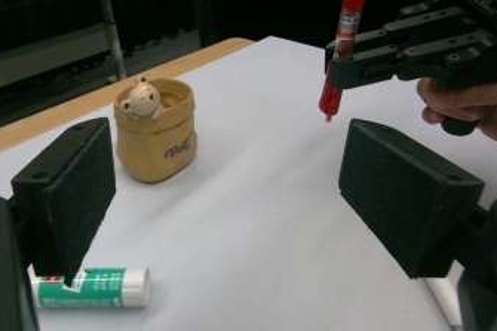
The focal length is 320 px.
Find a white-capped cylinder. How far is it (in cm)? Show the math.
Location: (106, 287)
Endpoints: (90, 269), (90, 306)
Size in pixels = 306 - 269 = 37 px
Physical size: about 2.4 cm
Distance from the camera = focal length * physical size / size in pixels = 320 * 2.4 / 37 = 20.8 cm
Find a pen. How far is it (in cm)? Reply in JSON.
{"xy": [343, 37], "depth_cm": 20.7}
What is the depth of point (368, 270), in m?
0.236
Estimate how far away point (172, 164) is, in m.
0.317
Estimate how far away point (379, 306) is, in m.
0.215
